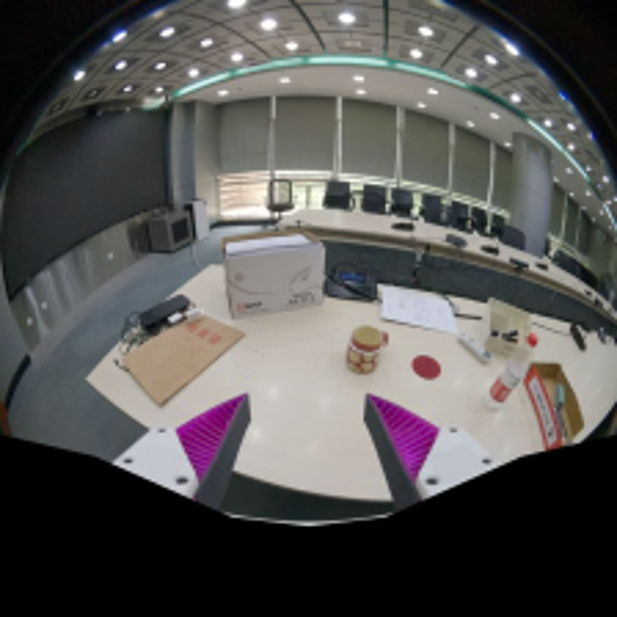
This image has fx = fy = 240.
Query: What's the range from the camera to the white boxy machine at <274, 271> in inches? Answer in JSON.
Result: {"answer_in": 28}
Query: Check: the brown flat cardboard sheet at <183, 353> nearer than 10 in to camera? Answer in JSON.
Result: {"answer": false}
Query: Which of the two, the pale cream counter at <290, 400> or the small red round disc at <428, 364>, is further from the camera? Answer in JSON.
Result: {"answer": "small red round disc"}
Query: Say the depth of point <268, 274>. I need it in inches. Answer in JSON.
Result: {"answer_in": 28}
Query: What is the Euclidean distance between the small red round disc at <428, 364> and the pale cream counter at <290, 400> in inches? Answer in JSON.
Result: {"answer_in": 15}
